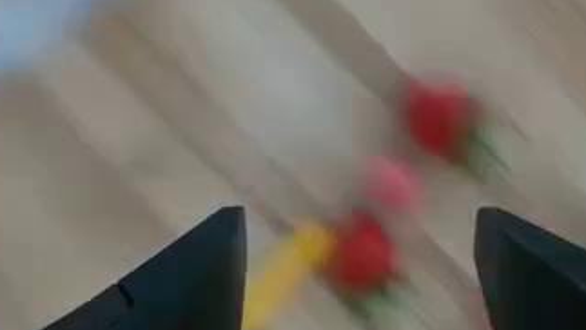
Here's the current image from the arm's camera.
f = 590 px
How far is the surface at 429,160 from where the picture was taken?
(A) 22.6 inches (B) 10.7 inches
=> B
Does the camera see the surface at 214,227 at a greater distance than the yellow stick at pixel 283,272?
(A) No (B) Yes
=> A
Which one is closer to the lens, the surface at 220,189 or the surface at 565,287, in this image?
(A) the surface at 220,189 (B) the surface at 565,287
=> B
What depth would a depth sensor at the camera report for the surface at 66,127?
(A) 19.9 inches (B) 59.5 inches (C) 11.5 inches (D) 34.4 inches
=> C
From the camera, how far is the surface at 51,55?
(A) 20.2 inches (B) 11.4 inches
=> B
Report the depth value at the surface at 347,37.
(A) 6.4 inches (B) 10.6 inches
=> B
